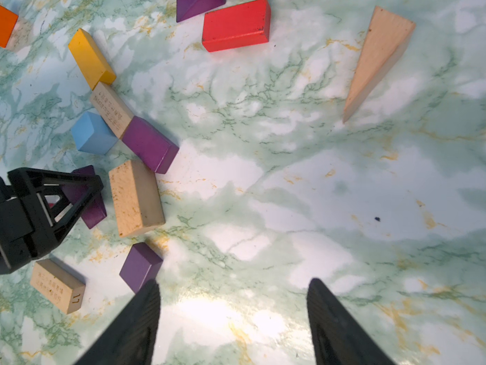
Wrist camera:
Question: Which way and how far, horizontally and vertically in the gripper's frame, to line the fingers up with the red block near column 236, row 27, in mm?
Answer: right 6 / up 93

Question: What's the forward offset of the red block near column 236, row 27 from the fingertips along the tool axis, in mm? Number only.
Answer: 165

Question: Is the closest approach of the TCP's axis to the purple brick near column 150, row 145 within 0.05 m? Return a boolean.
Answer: false

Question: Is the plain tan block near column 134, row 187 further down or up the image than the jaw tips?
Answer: up

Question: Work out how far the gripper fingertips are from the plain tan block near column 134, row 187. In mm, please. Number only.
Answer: 138

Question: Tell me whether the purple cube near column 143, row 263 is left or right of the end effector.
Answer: left

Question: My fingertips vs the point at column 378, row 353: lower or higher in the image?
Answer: higher

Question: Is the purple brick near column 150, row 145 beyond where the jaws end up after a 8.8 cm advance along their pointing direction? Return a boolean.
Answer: true

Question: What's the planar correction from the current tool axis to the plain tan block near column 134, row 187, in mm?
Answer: left 82 / down 23

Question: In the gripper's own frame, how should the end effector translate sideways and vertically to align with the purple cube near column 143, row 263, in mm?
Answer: left 75 / down 80

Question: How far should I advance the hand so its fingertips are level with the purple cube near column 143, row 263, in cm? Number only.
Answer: 8.2

